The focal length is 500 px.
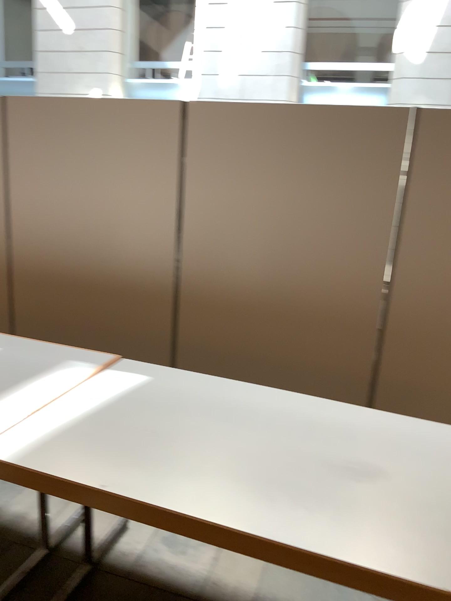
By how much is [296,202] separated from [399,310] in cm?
81

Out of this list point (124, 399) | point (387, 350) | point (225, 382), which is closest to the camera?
point (124, 399)

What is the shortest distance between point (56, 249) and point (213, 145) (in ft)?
4.14

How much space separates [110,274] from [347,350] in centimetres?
154

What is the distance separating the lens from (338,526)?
1233 mm

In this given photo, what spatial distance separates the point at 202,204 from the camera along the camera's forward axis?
2.91 metres

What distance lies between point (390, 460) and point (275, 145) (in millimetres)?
1788

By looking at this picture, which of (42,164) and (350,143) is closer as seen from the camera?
(350,143)

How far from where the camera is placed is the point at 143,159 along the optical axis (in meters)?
2.96

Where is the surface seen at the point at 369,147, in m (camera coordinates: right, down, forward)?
(0.74, -0.75, 2.58)

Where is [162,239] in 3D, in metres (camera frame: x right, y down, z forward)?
(-0.38, -0.33, 3.03)

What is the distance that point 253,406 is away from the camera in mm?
1849

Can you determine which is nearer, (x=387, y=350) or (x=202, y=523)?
(x=202, y=523)

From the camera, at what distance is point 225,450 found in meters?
1.54

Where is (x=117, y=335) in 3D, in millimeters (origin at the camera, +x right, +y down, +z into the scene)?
(-704, 275, 3281)

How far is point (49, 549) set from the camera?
2156 millimetres

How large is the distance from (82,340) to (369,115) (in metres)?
2.24

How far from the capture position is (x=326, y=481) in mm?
1409

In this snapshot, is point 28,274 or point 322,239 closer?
point 322,239

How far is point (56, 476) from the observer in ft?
4.50

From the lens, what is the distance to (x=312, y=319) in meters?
2.86

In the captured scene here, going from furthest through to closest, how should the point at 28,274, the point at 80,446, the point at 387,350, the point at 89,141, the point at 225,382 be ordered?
1. the point at 28,274
2. the point at 89,141
3. the point at 387,350
4. the point at 225,382
5. the point at 80,446

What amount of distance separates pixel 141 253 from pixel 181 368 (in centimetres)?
76
